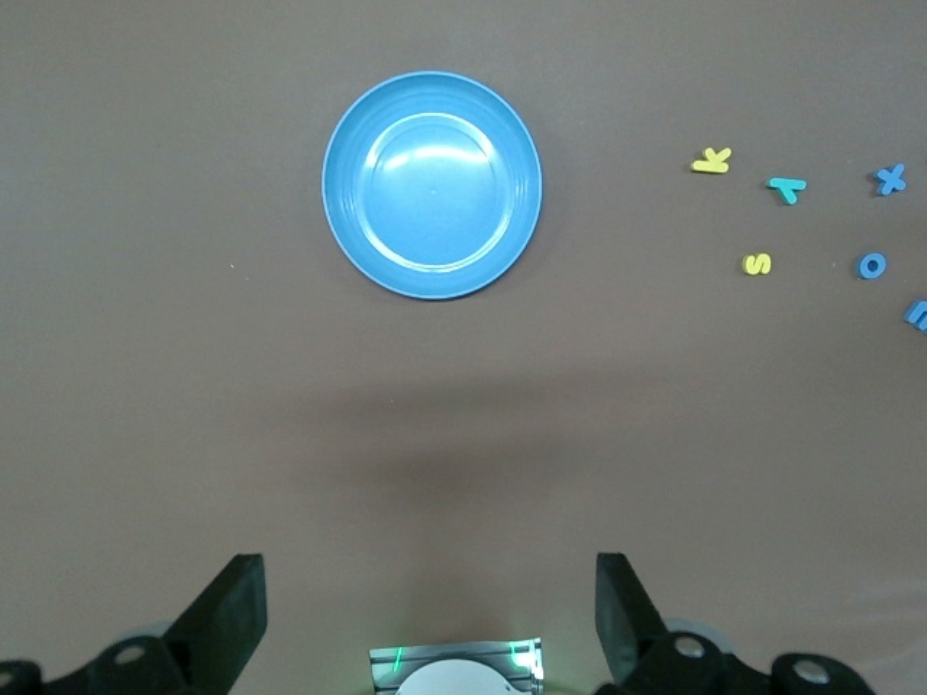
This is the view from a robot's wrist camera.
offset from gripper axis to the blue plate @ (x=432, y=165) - Left: 2 centimeters, up: 20 centimeters.
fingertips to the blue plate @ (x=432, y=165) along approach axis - 37 centimeters.
